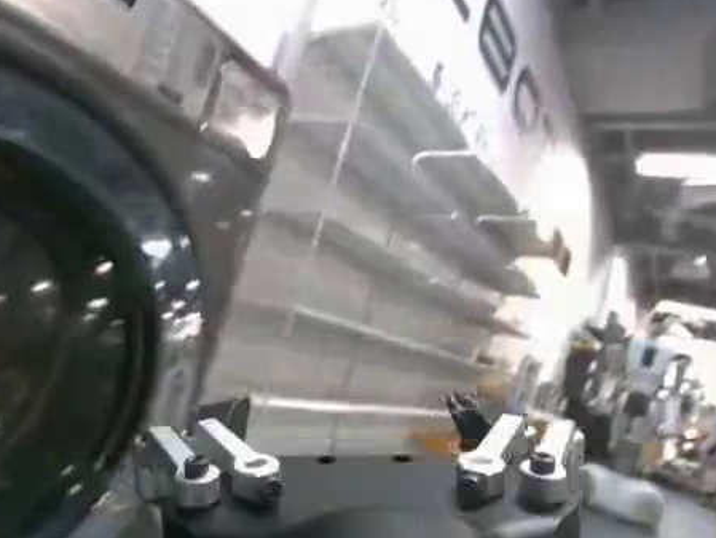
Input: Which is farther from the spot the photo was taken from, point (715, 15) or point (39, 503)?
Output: point (715, 15)
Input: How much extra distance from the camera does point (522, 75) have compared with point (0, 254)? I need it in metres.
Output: 3.80 metres
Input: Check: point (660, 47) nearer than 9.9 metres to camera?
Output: yep
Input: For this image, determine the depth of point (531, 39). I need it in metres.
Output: 4.26 metres
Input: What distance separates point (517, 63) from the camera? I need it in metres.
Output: 4.15 metres
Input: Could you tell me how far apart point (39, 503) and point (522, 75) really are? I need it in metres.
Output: 4.49 metres
